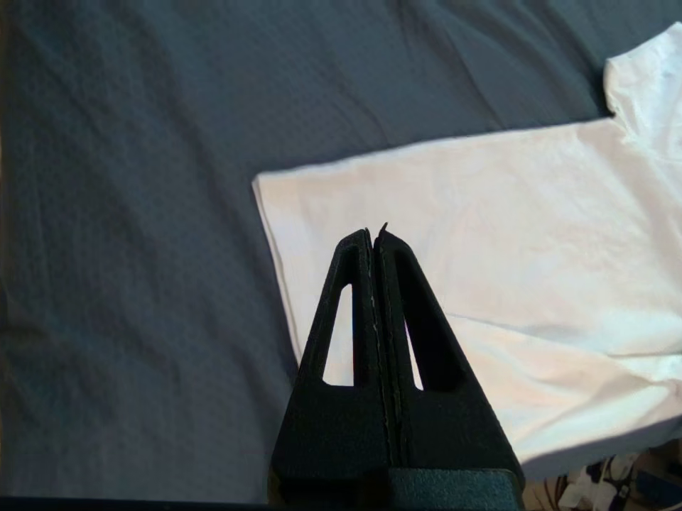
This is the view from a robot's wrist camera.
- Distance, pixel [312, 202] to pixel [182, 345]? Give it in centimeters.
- 12.2 cm
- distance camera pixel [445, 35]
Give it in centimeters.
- 37.5 cm
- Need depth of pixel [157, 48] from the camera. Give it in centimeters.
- 27.1 cm
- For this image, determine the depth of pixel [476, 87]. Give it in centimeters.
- 38.1 cm
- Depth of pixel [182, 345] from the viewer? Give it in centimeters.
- 27.3 cm
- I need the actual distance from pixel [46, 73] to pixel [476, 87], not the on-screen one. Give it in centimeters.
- 30.5 cm
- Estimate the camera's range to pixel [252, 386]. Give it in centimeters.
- 29.2 cm
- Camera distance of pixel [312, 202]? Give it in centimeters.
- 30.8 cm
